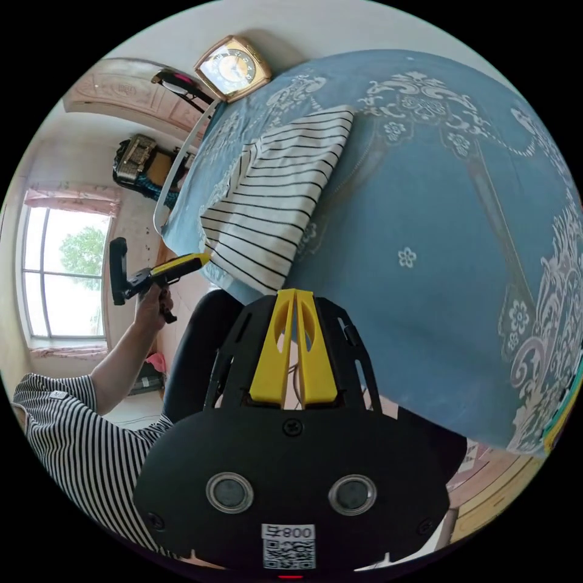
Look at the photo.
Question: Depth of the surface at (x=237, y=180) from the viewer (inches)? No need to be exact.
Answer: around 20 in

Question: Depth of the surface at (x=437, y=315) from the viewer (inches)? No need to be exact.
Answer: around 9 in

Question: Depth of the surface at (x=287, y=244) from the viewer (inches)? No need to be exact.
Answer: around 14 in

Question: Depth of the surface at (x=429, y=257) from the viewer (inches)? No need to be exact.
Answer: around 9 in

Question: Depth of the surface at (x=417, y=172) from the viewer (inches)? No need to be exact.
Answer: around 9 in

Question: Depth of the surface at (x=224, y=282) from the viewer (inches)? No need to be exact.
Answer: around 21 in

